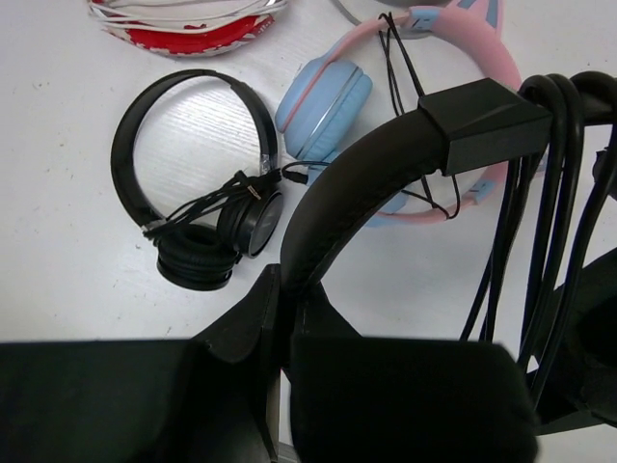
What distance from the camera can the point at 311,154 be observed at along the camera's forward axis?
289 mm

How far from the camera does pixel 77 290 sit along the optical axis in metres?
0.385

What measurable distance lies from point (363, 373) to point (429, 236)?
360mm

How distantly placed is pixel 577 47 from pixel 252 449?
16.59 inches

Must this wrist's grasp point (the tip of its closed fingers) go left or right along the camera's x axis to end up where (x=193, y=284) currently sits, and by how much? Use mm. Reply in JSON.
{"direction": "left", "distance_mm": 90}

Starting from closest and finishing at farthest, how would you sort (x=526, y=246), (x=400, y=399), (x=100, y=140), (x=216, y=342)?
1. (x=400, y=399)
2. (x=216, y=342)
3. (x=100, y=140)
4. (x=526, y=246)

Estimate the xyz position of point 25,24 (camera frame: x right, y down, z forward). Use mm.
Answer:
(-248, -184, 328)

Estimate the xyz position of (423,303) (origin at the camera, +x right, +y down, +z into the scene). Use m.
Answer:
(0.119, 0.071, 0.390)

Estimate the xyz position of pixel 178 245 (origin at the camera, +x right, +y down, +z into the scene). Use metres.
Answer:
(-0.107, 0.009, 0.311)

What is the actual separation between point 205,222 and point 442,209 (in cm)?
21.1

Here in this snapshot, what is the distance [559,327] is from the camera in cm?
12.2

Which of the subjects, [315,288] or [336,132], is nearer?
[315,288]

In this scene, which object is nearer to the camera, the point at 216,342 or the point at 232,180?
the point at 216,342

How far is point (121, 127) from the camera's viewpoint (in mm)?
324

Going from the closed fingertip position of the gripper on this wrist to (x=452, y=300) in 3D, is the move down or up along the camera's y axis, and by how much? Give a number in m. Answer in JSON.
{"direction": "down", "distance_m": 0.051}

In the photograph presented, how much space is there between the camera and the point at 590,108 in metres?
0.089

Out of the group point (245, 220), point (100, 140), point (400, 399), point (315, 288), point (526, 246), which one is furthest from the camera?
point (526, 246)

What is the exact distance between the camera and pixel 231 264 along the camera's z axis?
1.105 feet

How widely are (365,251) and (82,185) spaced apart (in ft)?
0.925

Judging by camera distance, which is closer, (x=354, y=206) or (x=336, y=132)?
(x=354, y=206)

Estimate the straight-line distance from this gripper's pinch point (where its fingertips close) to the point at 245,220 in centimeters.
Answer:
16.4

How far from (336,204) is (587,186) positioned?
1.161ft

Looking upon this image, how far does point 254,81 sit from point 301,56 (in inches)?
1.88

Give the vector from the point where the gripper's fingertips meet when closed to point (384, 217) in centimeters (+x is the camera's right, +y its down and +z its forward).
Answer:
(6.7, -3.1, 15.9)

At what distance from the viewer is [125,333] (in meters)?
0.396

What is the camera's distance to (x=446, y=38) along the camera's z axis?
328 mm

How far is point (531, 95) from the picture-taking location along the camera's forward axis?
9.2 cm
